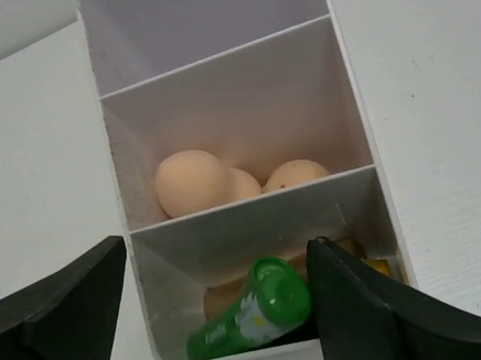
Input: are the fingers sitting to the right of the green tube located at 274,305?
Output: no
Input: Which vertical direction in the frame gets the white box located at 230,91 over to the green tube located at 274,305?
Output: down
